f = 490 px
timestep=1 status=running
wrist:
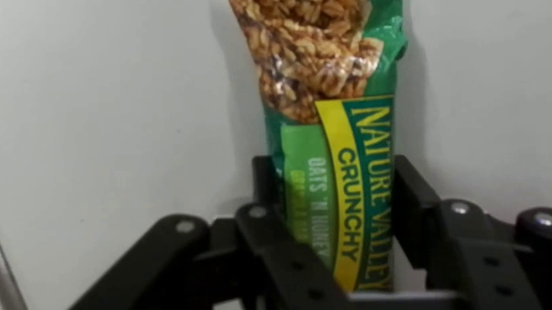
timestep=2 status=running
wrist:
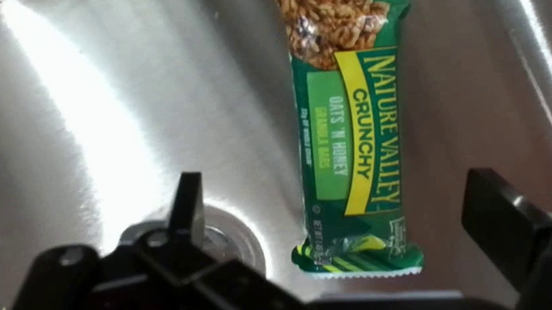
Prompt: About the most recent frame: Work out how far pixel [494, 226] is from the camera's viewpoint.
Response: Approximately 147 mm.

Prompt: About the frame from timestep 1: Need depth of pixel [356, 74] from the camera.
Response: Maybe 148 mm.

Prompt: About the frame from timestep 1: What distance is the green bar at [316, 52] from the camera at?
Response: About 147 mm.

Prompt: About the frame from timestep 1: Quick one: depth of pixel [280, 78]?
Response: 148 mm from the camera.

